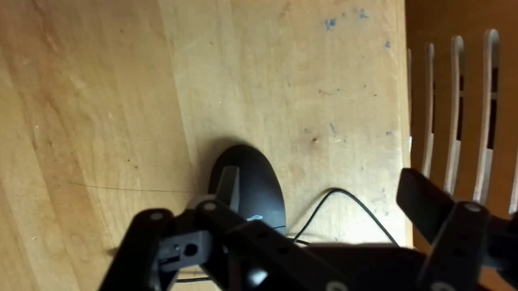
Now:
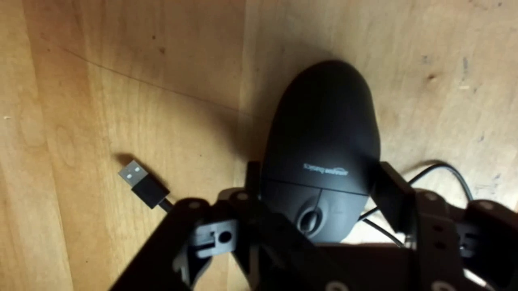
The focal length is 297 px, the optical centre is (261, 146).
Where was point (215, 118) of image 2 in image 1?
[181, 200]
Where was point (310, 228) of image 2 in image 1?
hidden
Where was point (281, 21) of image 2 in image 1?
[209, 130]
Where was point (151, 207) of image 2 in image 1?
hidden
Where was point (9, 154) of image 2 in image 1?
[39, 264]
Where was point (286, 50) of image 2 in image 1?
[217, 147]
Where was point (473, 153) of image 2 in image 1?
[360, 179]
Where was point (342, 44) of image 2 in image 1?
[251, 134]
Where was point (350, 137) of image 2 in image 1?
[267, 195]
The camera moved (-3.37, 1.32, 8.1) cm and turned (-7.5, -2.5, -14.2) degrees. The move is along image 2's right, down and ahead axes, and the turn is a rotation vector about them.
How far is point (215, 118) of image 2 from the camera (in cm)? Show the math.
In image 1: (181, 200)
Lens distortion: small
With the camera's turn undone = (181, 200) rotated by (7.5, 2.5, 14.2) degrees = (190, 141)
Parallax in x = 190 - 215 = -25 px
Pixels from centre = 190 - 261 = -71 px
Depth = (focal length × move right - pixels from centre × move ahead) / parallax = (297 × (-3.37) - (-71) × 8.1) / (-25) = (-1000.89 - (-575.1)) / (-25) = -425.79 / (-25) = 17.0 cm
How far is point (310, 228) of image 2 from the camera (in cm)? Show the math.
In image 1: hidden, so can't triangulate
Depth by eye ≈ 15.4 cm
